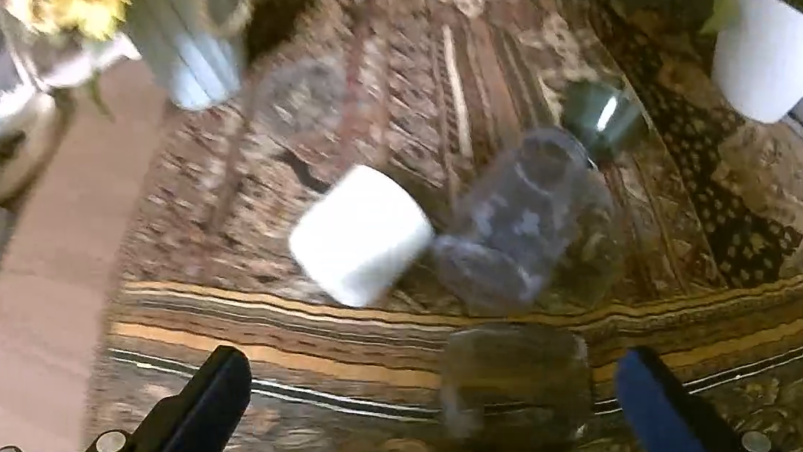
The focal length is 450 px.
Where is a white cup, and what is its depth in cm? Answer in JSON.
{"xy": [363, 232], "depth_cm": 24.9}
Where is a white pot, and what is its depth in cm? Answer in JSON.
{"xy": [773, 52], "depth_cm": 31.9}
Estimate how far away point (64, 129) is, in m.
0.418
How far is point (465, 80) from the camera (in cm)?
42.0
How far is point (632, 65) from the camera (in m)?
0.444
